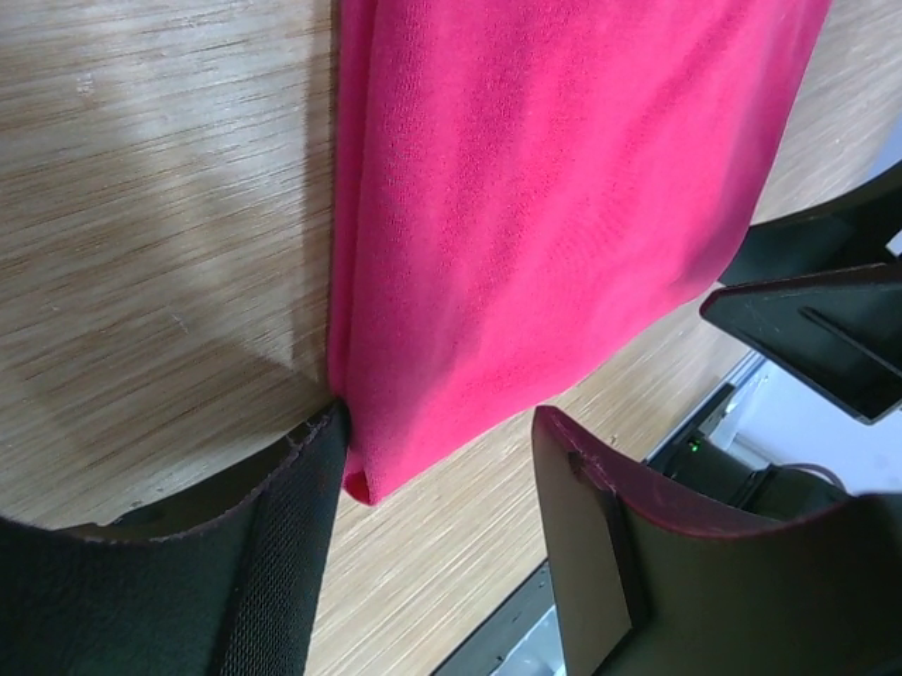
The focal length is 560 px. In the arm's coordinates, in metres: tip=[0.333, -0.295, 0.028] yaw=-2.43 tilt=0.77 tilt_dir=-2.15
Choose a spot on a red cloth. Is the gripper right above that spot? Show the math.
Red cloth: pixel (555, 162)
Going straight down, the gripper lands at: (426, 398)
Error right in the image ≈ 0.043 m
Error up in the image ≈ 0.055 m
Image right, in the arm's axes = (cos(yaw), sin(yaw)) = (cos(-2.43), sin(-2.43)) = (-0.757, -0.653)
Image up, in the arm's axes = (-sin(yaw), cos(yaw)) = (0.653, -0.757)
Move = error right · image right + error up · image up = 0.043 · (-0.757, -0.653) + 0.055 · (0.653, -0.757) = (0.003, -0.070) m
New position = tip + move = (0.333, -0.295) + (0.003, -0.070) = (0.336, -0.365) m
Length of the move = √(0.003² + (-0.070)²) = 0.070 m
Lined up (within 0.02 m)? 0.070 ≥ 0.02, so no
